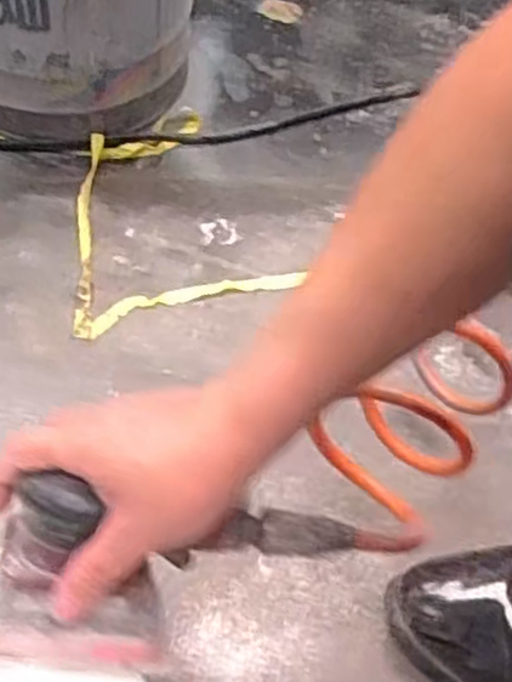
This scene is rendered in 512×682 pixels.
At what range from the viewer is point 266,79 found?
3.219 feet

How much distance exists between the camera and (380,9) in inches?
42.95

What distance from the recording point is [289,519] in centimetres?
44.5

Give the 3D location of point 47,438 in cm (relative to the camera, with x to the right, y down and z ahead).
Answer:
(-10.1, 4.6, 40.8)

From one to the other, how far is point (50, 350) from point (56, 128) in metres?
0.320

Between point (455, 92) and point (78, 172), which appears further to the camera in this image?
point (78, 172)

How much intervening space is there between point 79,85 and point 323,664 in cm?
59.2

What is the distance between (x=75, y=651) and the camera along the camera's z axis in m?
0.418

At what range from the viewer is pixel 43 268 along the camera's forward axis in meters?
0.757

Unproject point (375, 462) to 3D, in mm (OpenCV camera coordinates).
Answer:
(86, 85, 620)

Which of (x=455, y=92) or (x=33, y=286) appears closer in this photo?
(x=455, y=92)

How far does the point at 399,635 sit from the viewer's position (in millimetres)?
526

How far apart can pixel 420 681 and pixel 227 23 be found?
2.672 feet

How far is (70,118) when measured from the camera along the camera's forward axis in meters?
0.878

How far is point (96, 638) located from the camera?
42.0cm

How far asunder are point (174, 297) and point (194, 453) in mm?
372

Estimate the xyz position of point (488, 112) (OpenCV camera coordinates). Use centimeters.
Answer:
(8.9, -8.8, 31.1)

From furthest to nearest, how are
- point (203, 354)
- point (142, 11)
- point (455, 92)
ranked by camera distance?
point (142, 11) > point (203, 354) > point (455, 92)

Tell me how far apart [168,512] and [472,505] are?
29.0 cm

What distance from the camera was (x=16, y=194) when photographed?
33.44 inches

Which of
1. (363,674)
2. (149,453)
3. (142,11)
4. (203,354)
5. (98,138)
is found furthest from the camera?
(98,138)

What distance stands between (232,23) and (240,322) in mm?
517

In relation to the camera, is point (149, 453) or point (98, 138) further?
point (98, 138)
